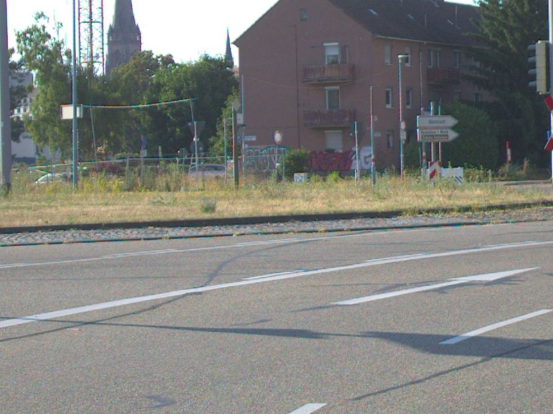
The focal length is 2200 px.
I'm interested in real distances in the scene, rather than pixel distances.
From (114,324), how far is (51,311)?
58.7 inches

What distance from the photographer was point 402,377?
14.3m

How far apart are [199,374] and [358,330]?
11.0ft

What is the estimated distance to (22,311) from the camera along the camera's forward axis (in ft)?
64.8

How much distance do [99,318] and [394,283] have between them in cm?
444

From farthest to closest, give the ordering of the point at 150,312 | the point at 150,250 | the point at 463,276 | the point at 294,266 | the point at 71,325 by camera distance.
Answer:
the point at 150,250
the point at 294,266
the point at 463,276
the point at 150,312
the point at 71,325

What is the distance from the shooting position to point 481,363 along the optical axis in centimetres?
1503

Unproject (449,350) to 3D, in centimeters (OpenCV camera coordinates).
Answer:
(125, 104, 1595)

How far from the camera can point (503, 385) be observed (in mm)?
13805

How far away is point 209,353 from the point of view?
15973mm

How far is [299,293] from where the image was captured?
70.5 feet

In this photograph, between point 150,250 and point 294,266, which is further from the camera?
point 150,250

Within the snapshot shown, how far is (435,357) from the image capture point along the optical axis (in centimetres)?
1553

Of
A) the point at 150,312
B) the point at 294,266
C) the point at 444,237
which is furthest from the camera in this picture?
the point at 444,237

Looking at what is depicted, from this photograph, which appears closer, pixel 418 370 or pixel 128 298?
pixel 418 370

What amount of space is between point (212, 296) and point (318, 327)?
10.5 feet

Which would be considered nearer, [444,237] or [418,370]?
[418,370]

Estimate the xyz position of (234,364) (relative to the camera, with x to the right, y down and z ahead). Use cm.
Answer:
(-29, 108, 1515)

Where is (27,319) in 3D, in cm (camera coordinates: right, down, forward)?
(-212, 95, 1888)

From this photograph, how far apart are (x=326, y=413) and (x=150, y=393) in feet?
4.82

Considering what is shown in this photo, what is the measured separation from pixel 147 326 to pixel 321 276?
5.54 meters

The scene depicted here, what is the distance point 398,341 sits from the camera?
16.8 meters

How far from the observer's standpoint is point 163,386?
13.9 meters
